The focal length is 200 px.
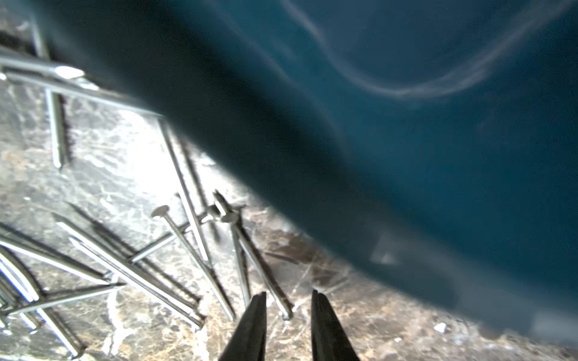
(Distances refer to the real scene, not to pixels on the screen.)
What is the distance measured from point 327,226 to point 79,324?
15.6 cm

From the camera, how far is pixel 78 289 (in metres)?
0.11

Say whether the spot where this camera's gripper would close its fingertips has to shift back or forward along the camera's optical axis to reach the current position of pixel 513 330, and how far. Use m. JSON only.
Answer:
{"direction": "forward", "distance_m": 0.018}

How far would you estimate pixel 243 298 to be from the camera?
10.8 cm

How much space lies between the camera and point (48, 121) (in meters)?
0.08

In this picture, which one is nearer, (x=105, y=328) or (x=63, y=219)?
(x=63, y=219)

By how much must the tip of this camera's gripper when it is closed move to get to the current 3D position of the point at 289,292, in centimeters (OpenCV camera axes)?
(0.1, 0.2, 1.1)

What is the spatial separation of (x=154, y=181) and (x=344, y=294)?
0.10m

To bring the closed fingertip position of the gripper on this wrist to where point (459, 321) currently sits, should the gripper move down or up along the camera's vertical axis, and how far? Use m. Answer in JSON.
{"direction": "down", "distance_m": 0.020}

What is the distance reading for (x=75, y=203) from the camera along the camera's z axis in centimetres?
8.9

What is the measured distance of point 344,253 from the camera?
0.10m

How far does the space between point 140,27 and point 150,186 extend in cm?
5.3

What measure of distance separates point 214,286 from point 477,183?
0.13m

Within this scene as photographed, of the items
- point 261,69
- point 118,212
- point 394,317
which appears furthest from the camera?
point 394,317

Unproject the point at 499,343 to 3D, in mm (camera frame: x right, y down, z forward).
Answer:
(125, 86, 118)

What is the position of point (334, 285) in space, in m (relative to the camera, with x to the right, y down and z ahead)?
(0.025, 0.048, 0.104)

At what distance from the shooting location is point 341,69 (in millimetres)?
67

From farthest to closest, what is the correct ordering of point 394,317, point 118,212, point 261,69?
point 394,317 → point 118,212 → point 261,69

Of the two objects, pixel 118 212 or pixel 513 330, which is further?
pixel 513 330

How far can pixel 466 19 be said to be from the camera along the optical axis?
0.06 metres

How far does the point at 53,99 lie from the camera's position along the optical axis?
0.237ft

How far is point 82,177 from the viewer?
0.08m

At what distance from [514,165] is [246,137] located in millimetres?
104

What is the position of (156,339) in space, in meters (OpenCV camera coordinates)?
(-0.080, 0.088, 0.123)

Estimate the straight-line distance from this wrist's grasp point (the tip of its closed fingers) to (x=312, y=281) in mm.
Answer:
16

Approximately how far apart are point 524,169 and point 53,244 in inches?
8.24
